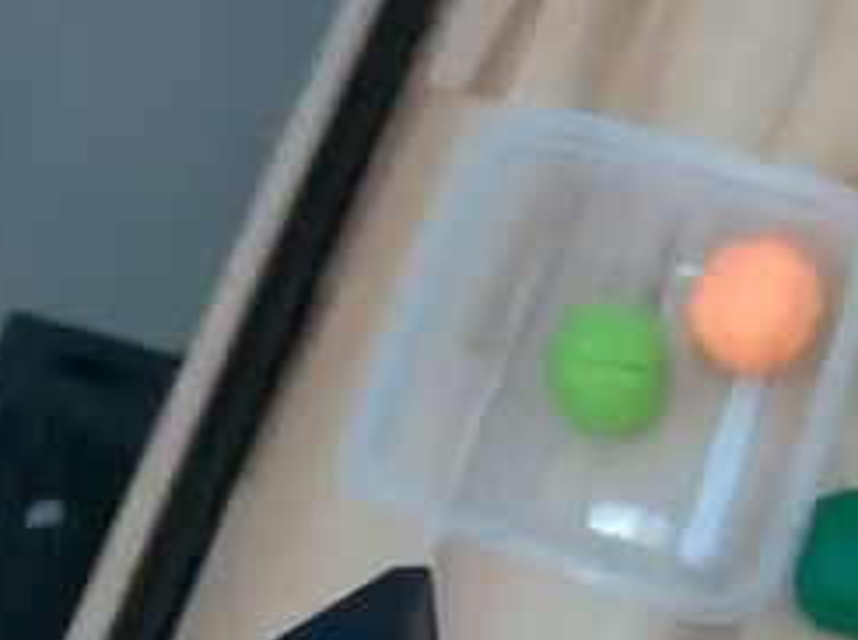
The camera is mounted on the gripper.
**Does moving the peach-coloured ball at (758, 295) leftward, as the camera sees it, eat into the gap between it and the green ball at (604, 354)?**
yes

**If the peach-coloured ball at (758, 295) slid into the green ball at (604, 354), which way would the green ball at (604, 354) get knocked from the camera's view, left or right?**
left

